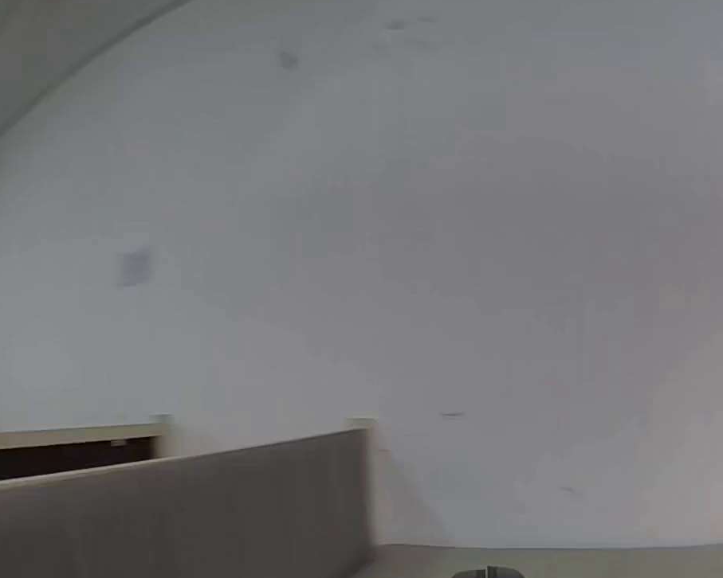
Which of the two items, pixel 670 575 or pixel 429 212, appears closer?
pixel 670 575

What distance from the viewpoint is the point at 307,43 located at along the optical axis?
1.90 m

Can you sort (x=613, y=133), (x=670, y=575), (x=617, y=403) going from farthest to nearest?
(x=613, y=133) → (x=617, y=403) → (x=670, y=575)

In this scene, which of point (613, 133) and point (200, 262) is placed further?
point (200, 262)

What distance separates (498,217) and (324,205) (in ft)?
2.03

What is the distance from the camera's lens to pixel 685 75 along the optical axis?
3.809 feet

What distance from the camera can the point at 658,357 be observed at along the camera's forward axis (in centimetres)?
103.2

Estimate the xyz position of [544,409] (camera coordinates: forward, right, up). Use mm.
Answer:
(1144, 499, -328)

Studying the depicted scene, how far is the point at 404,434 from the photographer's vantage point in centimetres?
131.0

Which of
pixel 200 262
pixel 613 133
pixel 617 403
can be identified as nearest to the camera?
pixel 617 403

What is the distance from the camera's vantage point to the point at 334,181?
162.9 cm

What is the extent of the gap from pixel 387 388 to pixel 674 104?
130.5 cm

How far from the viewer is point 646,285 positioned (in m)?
1.09

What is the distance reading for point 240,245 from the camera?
1.77 m

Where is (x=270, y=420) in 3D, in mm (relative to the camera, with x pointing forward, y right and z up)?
(1541, -331, -444)

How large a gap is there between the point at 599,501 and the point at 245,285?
1.41 metres

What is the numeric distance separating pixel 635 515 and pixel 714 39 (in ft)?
5.42

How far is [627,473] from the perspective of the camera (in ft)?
3.27

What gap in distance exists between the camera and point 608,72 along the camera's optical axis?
127.8 centimetres

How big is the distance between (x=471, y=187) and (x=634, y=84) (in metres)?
0.66

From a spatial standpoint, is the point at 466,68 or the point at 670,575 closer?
the point at 670,575

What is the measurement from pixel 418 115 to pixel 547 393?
1.03m

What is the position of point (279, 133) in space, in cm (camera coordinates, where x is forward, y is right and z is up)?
(181.6, -35.2, 63.6)
